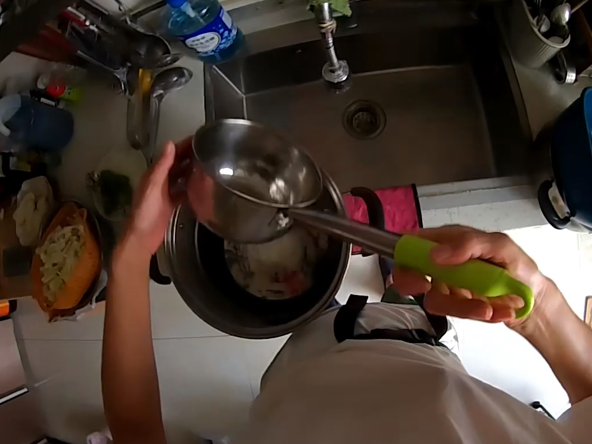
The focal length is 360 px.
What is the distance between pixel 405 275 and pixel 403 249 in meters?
0.023

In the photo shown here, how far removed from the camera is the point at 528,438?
20.3 cm

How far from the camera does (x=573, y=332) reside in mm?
246

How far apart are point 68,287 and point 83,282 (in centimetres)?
4.4

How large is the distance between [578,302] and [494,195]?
1.151 meters

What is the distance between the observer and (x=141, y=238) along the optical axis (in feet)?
1.169

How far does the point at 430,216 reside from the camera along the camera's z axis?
636mm

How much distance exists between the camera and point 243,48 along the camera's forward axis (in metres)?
0.711

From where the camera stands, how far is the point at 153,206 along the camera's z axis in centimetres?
35.5

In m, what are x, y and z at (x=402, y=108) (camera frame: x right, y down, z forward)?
(0.328, -0.368, 1.056)

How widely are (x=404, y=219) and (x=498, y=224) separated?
0.640ft

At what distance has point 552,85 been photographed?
58.9 centimetres

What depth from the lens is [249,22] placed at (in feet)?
2.324

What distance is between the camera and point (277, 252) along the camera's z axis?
60.4cm

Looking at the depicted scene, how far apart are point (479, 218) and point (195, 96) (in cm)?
65.8

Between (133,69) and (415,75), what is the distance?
0.742 meters

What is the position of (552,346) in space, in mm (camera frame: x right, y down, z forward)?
(238, 113, 252)

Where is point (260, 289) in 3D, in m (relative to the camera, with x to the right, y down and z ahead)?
(-0.069, 0.129, 0.671)
